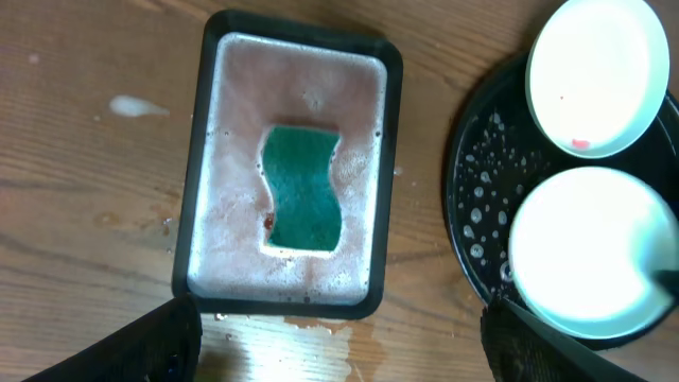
Q: How far are the fingers' ends from the green sponge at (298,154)? (in m)
A: Around 0.257 m.
